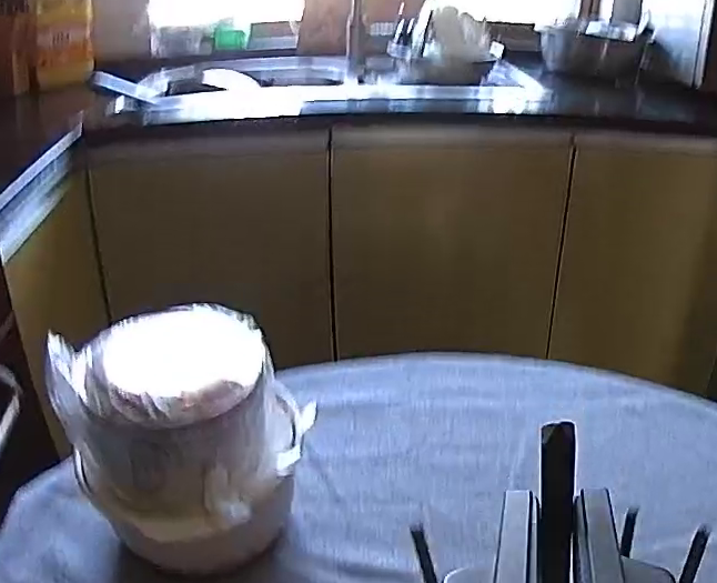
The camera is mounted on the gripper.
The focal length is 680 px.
Tell me if point 416,217 is beyond 66 in from the camera. No.
the depth at point 309,147 in inches? Roughly is fine. Leave out the unit. 44
Which is closer to where the photo was taken from, point 362,208 or point 335,438? point 335,438
How far off is point 689,375 from whoever took this picture in inches? Roughly is fine. Leave out the unit. 56
How far does point 88,488 lie from the point of view of this shot in inches? Roughly is fine. Leave out the unit. 18
Estimate the real-world distance between point 211,558 and point 309,147. Measure in inches. Roughly is fine. Leave out the unit. 31
Point 211,558 is how far from the camera in inches? Roughly is fine. Leave out the unit. 18
